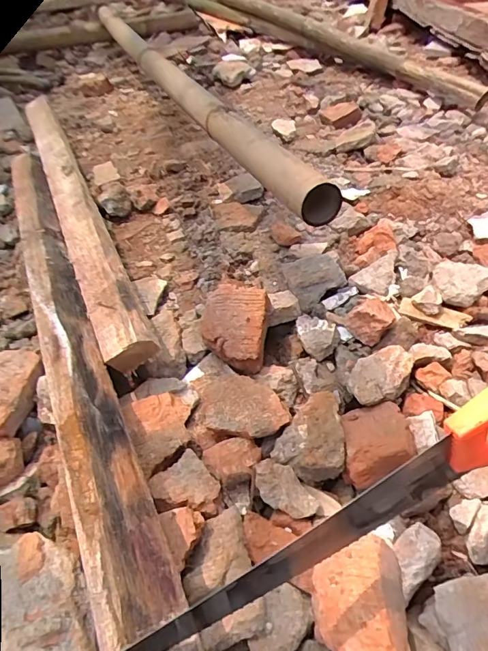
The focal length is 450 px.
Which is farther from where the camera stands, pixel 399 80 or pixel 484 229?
pixel 399 80

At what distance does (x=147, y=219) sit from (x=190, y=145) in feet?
0.902

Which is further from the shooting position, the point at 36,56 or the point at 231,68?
the point at 36,56

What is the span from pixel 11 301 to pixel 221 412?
39.6cm

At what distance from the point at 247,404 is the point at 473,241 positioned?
455 millimetres

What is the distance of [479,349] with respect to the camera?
1.913 feet

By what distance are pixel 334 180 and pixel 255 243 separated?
25.7 centimetres

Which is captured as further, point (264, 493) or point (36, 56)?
point (36, 56)

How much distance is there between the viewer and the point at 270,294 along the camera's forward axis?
0.644m

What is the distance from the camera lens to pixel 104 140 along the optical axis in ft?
3.356

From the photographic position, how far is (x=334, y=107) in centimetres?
108.7

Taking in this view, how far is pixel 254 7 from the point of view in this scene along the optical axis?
4.842 ft

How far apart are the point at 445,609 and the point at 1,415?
490 millimetres

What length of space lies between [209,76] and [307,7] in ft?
3.082

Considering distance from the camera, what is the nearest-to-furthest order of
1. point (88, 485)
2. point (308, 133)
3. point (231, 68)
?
1. point (88, 485)
2. point (308, 133)
3. point (231, 68)

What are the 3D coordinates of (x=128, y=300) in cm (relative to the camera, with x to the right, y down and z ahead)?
(-14.4, -3.1, 56.5)

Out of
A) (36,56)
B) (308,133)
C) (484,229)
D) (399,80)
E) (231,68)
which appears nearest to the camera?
(484,229)

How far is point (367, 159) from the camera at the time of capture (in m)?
0.918

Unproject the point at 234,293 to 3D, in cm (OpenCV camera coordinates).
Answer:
(-1.2, -4.0, 57.8)

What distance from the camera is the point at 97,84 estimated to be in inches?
48.27

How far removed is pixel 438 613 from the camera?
383 mm

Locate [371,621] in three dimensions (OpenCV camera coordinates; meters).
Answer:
(0.101, 0.233, 0.357)

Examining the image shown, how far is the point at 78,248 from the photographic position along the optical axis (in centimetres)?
66.5
